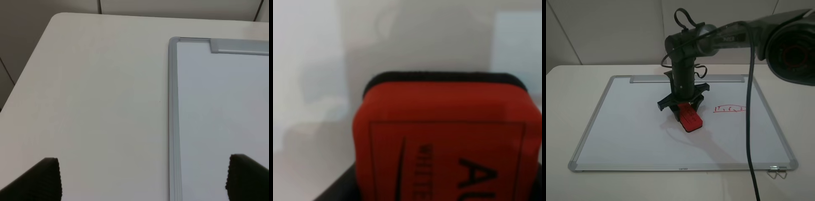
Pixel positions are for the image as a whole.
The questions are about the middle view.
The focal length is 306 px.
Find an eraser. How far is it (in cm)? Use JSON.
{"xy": [447, 162], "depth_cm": 9.3}
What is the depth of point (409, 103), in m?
0.089
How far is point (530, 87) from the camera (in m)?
0.114
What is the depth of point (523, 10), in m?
0.101
